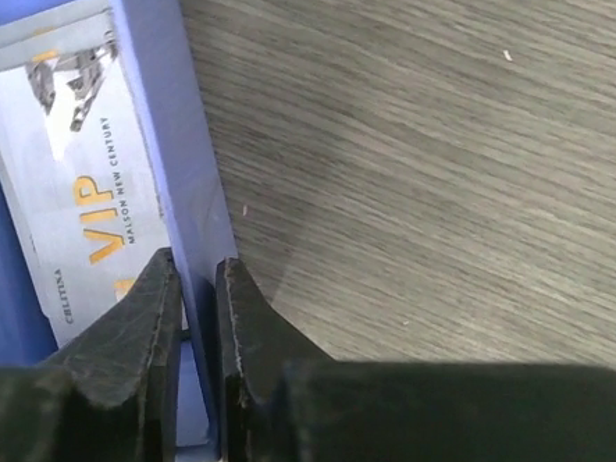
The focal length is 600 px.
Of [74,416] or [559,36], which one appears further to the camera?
[559,36]

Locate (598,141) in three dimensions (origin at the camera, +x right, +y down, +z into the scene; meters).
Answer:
(0.081, -0.026, 0.183)

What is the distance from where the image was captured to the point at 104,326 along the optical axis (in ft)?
0.306

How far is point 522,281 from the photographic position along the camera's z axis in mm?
192

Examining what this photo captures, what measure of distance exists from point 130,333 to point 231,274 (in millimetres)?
37

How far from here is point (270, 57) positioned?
183 millimetres

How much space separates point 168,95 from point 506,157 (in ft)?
0.337

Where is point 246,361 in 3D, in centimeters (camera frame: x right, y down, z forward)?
(-0.9, 1.8, 8.3)

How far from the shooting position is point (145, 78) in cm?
11.7

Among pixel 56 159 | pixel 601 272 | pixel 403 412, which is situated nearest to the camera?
pixel 403 412

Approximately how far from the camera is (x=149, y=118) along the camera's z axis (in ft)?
0.381

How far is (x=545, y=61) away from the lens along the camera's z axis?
7.04 inches

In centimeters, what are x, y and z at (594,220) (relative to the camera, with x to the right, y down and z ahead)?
(8.1, -0.3, 18.7)

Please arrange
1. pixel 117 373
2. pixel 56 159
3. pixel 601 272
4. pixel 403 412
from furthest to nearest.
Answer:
pixel 601 272, pixel 56 159, pixel 117 373, pixel 403 412

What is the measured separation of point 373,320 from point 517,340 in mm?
43

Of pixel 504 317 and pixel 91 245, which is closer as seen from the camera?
pixel 91 245

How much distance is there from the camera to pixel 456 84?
18.1cm

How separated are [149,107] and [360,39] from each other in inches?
3.35

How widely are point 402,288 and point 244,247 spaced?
0.051 m

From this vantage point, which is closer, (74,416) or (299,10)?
(74,416)

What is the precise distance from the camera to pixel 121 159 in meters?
0.167

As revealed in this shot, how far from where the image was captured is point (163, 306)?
0.103 meters

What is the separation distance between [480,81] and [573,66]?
0.025 metres
